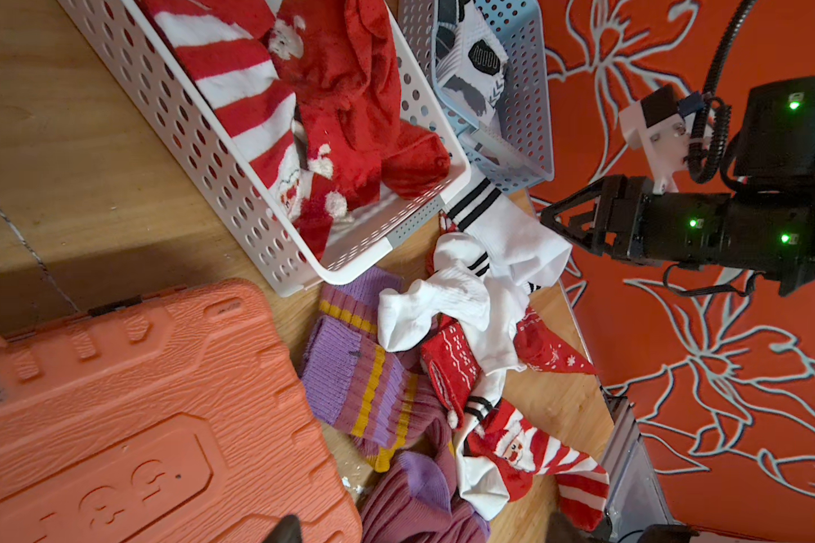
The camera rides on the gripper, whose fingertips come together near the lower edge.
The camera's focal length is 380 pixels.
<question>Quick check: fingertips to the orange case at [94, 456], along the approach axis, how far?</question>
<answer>6.6 centimeters</answer>
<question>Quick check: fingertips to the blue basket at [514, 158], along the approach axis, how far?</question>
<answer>40.5 centimeters</answer>
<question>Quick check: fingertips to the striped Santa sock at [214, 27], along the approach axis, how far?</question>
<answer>21.5 centimeters</answer>
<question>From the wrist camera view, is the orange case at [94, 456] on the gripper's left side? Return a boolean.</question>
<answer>true</answer>
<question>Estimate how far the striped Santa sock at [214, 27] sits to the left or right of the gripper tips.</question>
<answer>left 12.5 centimeters</answer>
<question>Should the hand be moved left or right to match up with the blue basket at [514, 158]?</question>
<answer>right</answer>
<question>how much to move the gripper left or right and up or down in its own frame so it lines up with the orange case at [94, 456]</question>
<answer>left 15.1 centimeters / down 4.4 centimeters</answer>
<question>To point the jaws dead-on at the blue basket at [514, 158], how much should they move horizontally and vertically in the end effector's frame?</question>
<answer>right 10.8 centimeters / up 4.4 centimeters</answer>
